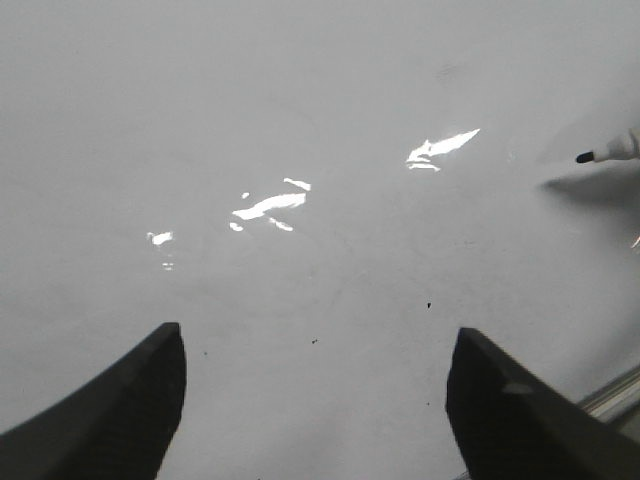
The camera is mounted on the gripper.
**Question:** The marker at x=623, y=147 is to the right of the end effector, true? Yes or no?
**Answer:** yes

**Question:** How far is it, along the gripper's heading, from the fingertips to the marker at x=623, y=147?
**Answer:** about 14.3 cm

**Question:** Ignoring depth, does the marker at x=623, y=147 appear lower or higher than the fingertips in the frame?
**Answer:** higher

